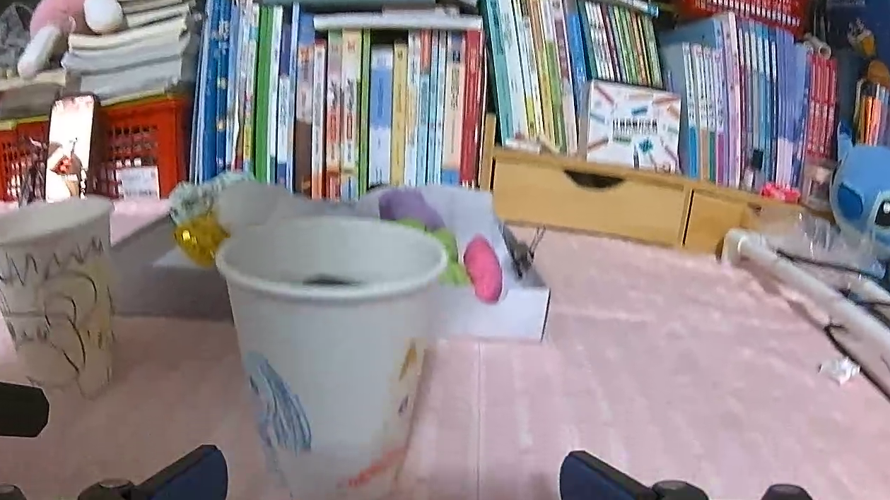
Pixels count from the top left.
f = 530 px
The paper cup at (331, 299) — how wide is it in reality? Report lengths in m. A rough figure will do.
The paper cup at (331, 299): about 0.06 meters.

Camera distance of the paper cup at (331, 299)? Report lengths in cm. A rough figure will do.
Roughly 13 centimeters from the viewpoint.

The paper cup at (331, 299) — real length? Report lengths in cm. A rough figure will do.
Probably 10 centimeters.

